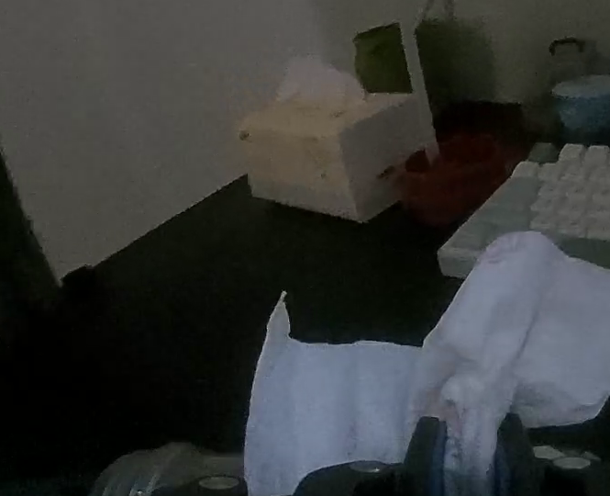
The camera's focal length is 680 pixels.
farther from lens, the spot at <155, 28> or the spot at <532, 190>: spot at <155, 28>
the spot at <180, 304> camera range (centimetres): 48
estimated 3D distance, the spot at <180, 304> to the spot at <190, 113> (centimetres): 57
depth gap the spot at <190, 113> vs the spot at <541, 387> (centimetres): 84
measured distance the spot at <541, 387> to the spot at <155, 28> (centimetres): 91
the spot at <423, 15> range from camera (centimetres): 69
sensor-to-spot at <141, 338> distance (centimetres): 45
